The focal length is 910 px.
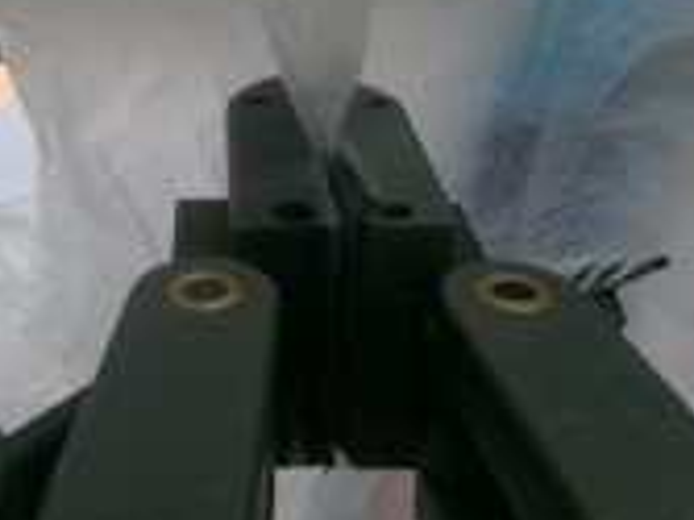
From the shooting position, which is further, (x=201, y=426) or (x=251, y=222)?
(x=251, y=222)

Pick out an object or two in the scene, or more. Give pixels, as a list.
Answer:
- film [330,122]

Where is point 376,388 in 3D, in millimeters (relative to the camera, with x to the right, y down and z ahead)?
(2, 12, 89)

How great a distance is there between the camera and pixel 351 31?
0.337 ft

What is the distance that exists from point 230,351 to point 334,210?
0.99 inches

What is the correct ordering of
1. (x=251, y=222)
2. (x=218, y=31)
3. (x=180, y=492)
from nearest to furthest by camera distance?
(x=180, y=492)
(x=251, y=222)
(x=218, y=31)

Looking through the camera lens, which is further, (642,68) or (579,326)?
(642,68)

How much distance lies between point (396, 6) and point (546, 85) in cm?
2.7

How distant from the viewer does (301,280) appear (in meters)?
0.086

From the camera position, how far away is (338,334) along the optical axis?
0.090 metres

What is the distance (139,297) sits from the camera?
0.075 meters

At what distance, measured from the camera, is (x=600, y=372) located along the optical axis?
0.070 meters

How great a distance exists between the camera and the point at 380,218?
0.283 ft

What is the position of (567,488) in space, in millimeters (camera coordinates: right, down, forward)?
(13, 14, 59)

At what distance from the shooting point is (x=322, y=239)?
85mm

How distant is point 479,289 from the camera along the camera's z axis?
79 millimetres

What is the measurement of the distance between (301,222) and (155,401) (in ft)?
0.088
